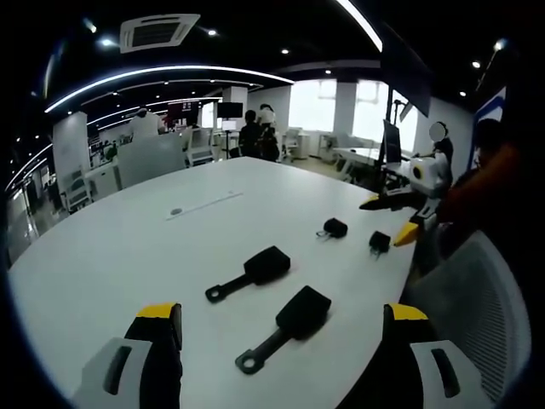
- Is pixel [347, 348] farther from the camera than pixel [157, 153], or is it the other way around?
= pixel [157, 153]
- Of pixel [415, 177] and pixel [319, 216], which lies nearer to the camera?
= pixel [415, 177]
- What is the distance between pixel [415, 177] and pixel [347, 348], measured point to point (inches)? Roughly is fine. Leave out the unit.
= 12
